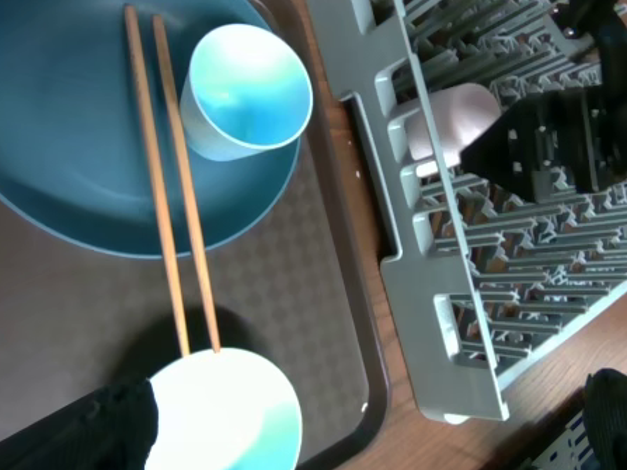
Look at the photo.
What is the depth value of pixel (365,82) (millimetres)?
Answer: Pixel (365,82) sits about 377 millimetres away.
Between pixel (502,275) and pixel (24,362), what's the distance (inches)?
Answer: I get 15.8 inches.
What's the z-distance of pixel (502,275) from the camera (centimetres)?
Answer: About 45.4 centimetres.
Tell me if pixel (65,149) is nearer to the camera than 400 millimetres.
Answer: yes
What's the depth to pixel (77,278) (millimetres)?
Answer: Depth: 305 millimetres.
